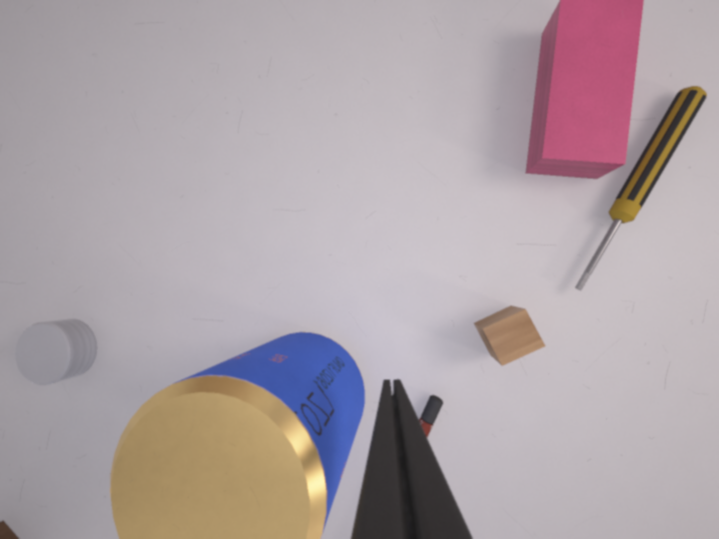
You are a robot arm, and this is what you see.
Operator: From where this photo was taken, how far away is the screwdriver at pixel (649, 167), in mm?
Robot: 186mm
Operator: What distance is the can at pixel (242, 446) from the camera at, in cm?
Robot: 11.0cm
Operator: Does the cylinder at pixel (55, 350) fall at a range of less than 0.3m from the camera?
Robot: yes
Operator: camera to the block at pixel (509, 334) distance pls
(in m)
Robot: 0.180m
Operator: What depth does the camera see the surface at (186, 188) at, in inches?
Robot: 9.2in
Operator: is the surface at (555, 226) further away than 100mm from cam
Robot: yes
